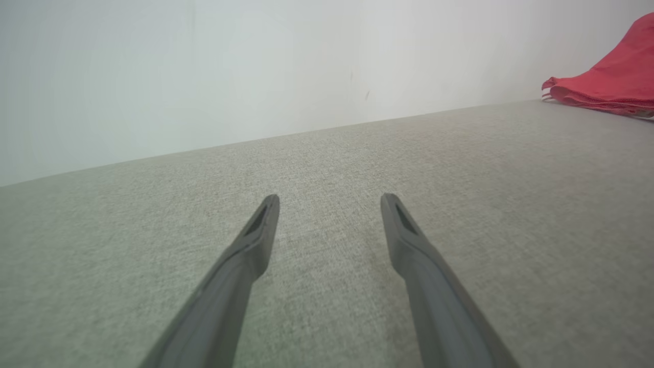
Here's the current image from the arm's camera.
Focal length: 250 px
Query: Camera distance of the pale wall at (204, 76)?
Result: Around 36.7 centimeters
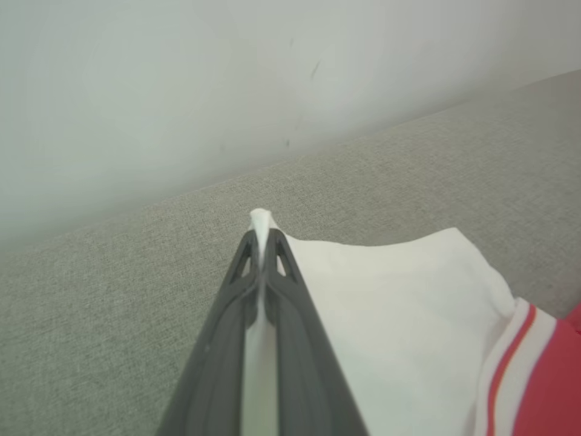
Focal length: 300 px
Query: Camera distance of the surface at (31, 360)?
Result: Around 11.4 centimeters
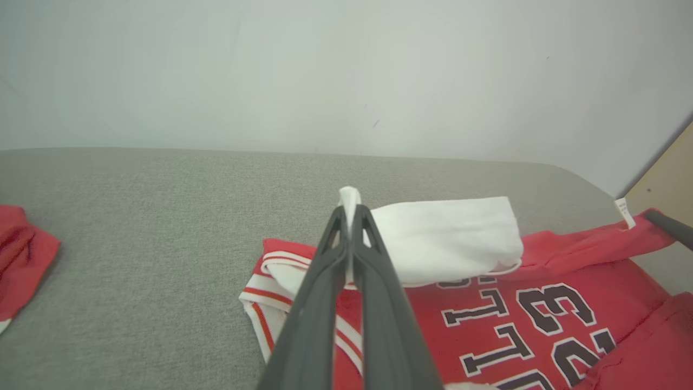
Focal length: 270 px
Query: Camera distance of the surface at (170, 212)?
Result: Around 23.2 centimeters
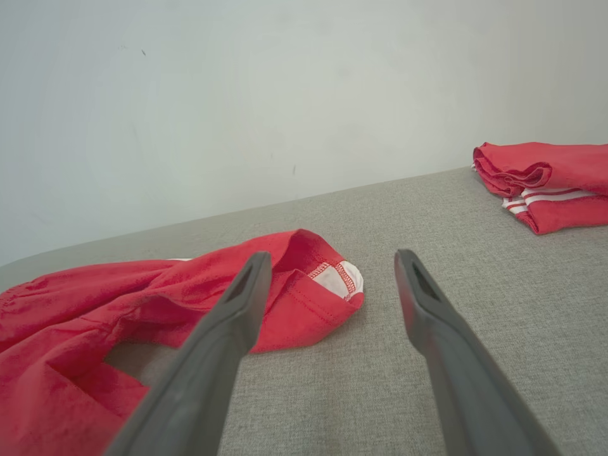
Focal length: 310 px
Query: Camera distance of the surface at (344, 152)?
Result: Around 57.7 centimeters
